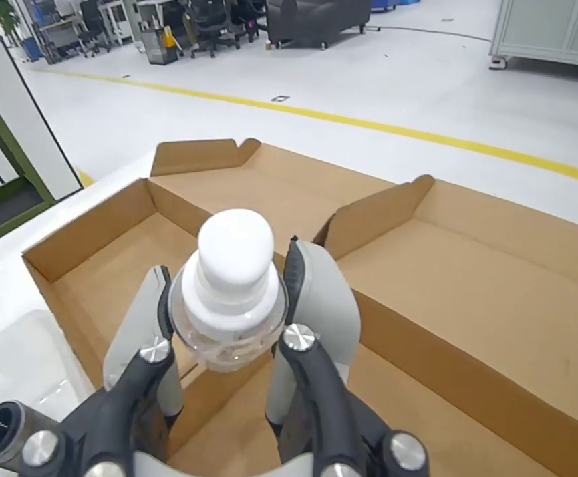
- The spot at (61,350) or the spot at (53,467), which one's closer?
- the spot at (53,467)
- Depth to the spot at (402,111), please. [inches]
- 86 inches
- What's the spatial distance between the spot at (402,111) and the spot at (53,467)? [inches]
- 95 inches
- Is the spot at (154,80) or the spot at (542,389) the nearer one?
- the spot at (542,389)
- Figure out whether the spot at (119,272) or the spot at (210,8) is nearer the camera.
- the spot at (119,272)
